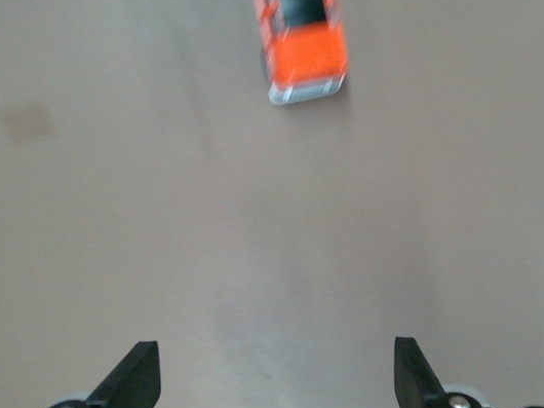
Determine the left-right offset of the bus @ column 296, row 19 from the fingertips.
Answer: 6 mm right.
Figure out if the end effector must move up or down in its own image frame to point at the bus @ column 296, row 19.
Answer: Up.
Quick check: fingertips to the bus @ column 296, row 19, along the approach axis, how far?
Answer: ~81 mm.
